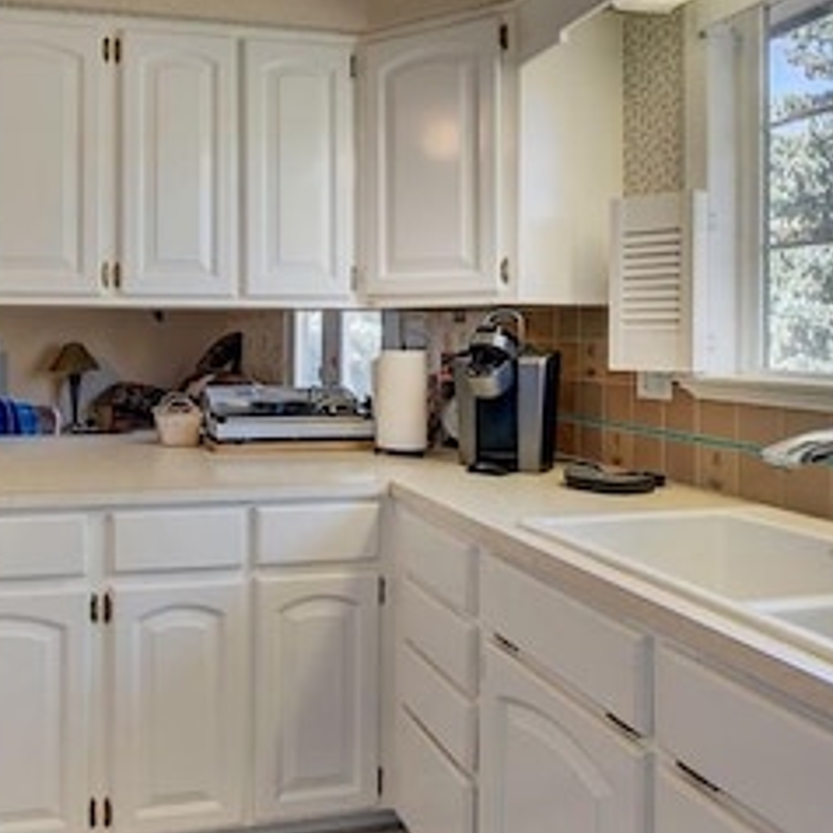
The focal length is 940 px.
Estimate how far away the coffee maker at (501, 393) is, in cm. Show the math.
Opposite edges: (507, 312), (507, 474)
True size ≈ 39.2 cm
Size in pixels = 474 − 312 = 162 px
Depth = focal length × true size ÷ size in pixels = 940 × 39.2 ÷ 162 = 227.5 cm
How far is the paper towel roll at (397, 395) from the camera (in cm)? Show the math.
Opposite edges: (401, 348), (401, 455)
True size ≈ 29.3 cm
Size in pixels = 455 − 348 = 107 px
Depth = focal length × true size ÷ size in pixels = 940 × 29.3 ÷ 107 = 257.4 cm
